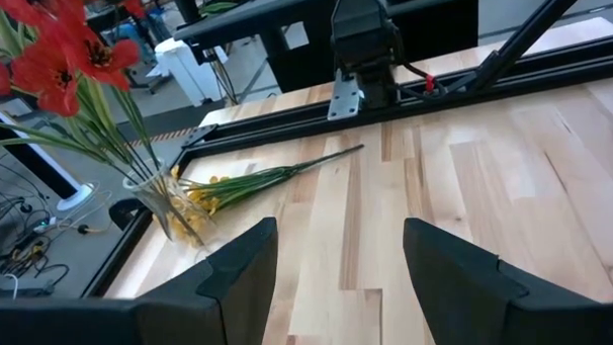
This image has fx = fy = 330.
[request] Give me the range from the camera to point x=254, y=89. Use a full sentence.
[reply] The range from the camera to point x=254, y=89 is 119.0 inches.
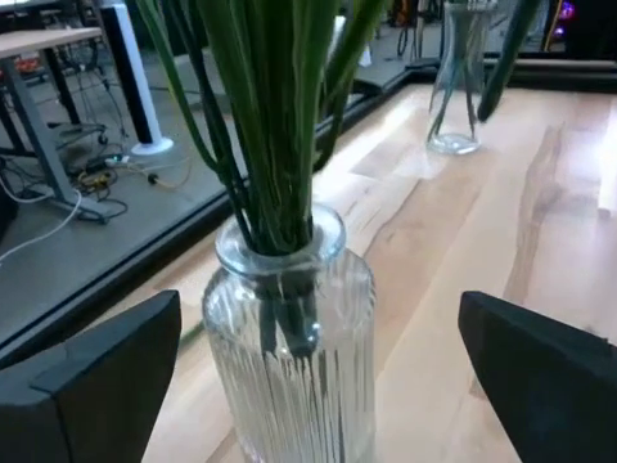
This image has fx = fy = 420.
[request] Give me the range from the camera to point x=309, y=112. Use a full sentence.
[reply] The range from the camera to point x=309, y=112 is 3.2 inches.
